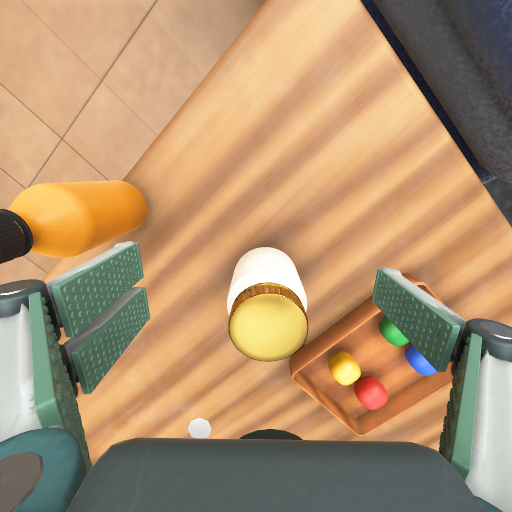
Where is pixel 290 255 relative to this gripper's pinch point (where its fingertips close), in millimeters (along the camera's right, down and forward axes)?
(36, -20, 92)

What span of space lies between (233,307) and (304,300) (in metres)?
0.063

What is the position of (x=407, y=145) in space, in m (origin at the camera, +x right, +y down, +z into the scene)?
(0.144, -0.105, 0.231)

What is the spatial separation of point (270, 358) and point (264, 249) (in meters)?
0.107

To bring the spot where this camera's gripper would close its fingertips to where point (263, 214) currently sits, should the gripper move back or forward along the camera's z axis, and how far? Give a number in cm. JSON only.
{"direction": "forward", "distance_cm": 7.8}

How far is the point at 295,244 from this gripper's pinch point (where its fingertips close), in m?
0.102

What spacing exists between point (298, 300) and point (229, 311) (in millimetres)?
63

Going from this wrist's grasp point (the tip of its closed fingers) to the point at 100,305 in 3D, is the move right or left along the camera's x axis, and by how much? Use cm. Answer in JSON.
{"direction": "left", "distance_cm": 8.3}

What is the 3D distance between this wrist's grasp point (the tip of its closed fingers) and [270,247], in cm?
9.1

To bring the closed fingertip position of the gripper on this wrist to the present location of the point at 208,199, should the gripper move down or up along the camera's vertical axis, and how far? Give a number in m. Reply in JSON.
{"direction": "up", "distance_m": 0.078}

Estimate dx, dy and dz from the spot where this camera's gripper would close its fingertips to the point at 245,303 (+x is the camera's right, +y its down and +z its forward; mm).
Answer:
(-10, 14, -3)

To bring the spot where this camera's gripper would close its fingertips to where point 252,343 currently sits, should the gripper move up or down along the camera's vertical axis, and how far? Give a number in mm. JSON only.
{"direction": "down", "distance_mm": 46}

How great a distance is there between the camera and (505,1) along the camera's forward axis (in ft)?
0.801

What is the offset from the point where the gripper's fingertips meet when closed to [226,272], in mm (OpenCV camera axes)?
(-36, -1, 100)

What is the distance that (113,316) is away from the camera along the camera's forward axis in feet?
0.462

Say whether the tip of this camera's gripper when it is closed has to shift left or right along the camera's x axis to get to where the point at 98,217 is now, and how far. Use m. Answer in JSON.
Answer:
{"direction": "left", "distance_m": 0.115}

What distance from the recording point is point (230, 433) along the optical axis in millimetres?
355

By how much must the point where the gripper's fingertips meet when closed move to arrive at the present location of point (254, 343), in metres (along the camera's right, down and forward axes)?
(-0.004, 0.046, 0.008)

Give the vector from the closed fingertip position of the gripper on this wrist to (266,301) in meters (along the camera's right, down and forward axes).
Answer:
(0.005, 0.012, -0.003)

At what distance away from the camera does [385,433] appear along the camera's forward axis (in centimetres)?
35.1
